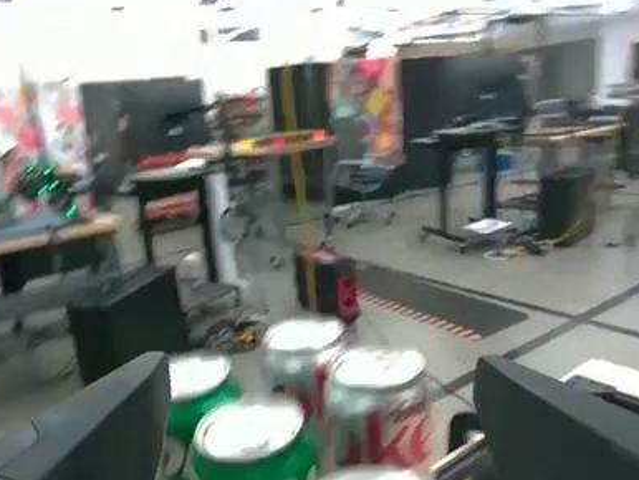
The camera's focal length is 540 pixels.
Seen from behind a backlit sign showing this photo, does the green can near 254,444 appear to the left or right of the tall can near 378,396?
right
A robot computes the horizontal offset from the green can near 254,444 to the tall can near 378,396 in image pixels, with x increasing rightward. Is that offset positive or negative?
positive
